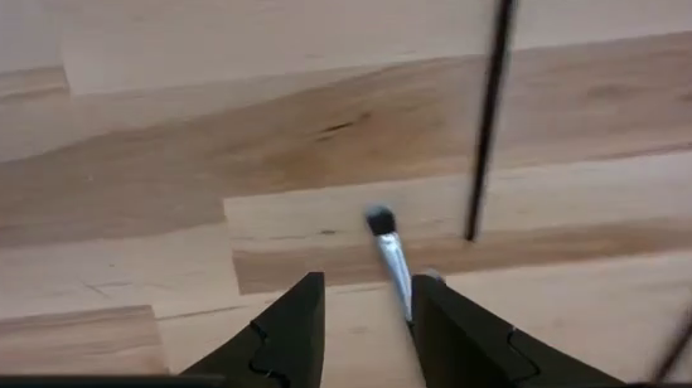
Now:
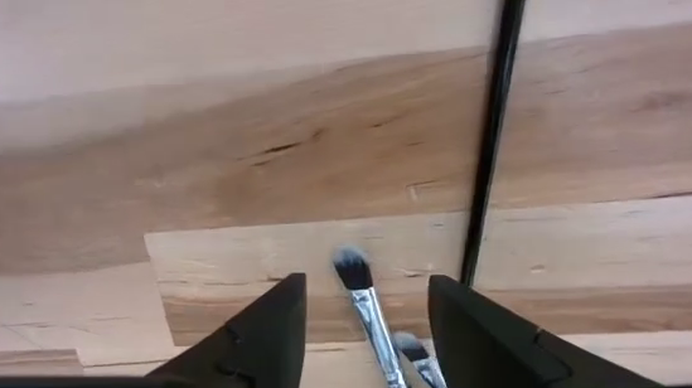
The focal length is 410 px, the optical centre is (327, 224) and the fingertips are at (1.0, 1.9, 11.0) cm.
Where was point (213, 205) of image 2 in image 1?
[280, 174]
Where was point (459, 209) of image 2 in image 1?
[467, 172]
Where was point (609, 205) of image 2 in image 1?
[570, 166]
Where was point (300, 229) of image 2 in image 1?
[349, 191]
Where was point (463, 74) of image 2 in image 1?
[472, 73]
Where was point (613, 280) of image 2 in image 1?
[572, 221]
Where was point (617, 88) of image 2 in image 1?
[575, 83]
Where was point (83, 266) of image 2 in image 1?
[167, 228]
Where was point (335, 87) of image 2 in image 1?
[378, 82]
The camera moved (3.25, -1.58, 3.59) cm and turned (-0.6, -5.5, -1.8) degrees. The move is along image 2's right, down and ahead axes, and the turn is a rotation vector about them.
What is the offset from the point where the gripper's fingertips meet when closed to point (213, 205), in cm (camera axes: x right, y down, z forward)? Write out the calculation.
In image 1: (280, 174)
Lens distortion: small
Without the rotation = (280, 174) rotated by (0.6, 5.5, 1.8) degrees = (321, 169)
Disparity in x = 321 − 213 = 108 px
Pixels from centre = 321 − 327 = -6 px
Depth = (focal length × move right − pixels from centre × move ahead) / disparity = (410 × 3.25 − (-6) × 3.59) / 108 = (1332.5 − (-21.54)) / 108 = 1354.04 / 108 = 12.5 cm
Right of the camera = (x − centre x) × depth / focal length = (213 − 327) × 12.5 / 410 = -3.5 cm
Down from the camera = (y − centre y) × depth / focal length = (205 − 224) × 12.5 / 410 = -0.6 cm
Offset = (right, down, depth) − fingertips = (-3.5, -0.6, 12.5) − (1.0, 1.9, 11.0) = (-4.5, -2.5, 1.5) cm
Between the fingers? no
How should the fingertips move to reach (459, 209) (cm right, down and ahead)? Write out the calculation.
In image 1: (467, 172)
Lens distortion: small
Without the rotation = (467, 172) rotated by (0.6, 5.5, 1.8) degrees = (515, 171)
Disparity in x = 515 − 459 = 56 px
Pixels from centre = 515 − 327 = 188 px
Depth = (focal length × move right − pixels from centre × move ahead) / disparity = (410 × 3.25 − 188 × 3.59) / 56 = (1332.5 − 674.92) / 56 = 657.58 / 56 = 11.7 cm
Right of the camera = (x − centre x) × depth / focal length = (459 − 327) × 11.7 / 410 = 3.8 cm
Down from the camera = (y − centre y) × depth / focal length = (209 − 224) × 11.7 / 410 = -0.4 cm
Offset = (right, down, depth) − fingertips = (3.8, -0.4, 11.7) − (1.0, 1.9, 11.0) = (2.8, -2.3, 0.7) cm
Between the fingers? no
